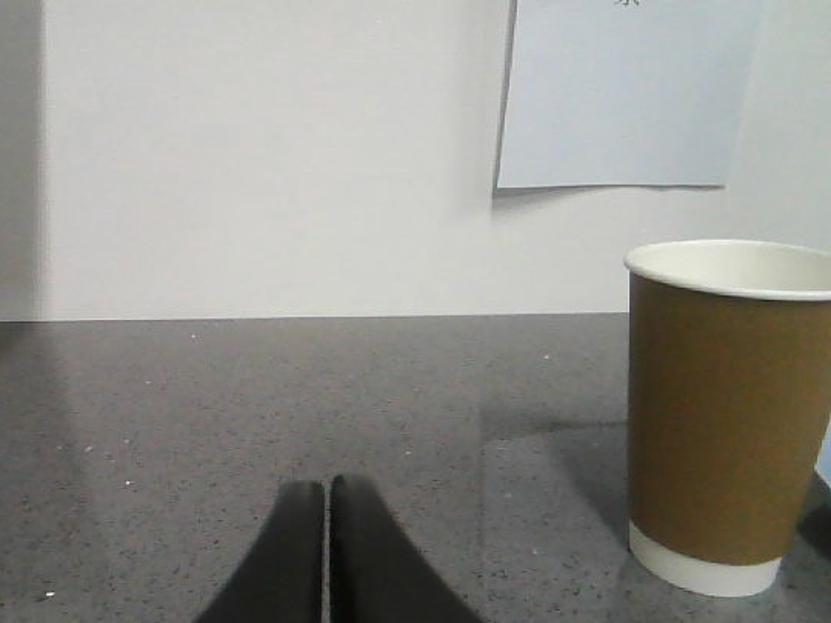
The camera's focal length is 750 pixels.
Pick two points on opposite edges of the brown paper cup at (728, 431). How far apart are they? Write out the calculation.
Real size ~ 15.1 cm
Opposite edges: (728, 240), (728, 596)
Size in pixels = 596 - 240 = 356 px
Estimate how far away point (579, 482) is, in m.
0.399
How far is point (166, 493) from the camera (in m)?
0.392
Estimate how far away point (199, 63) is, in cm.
62.6
